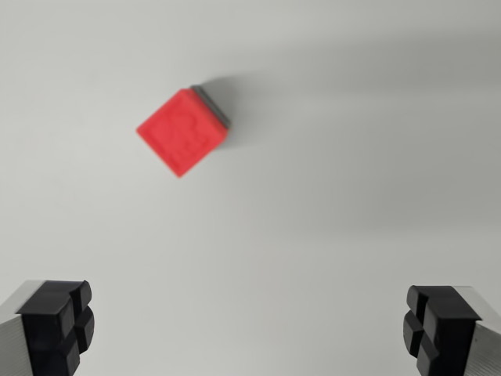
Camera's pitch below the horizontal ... 76°
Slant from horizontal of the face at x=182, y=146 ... 2°
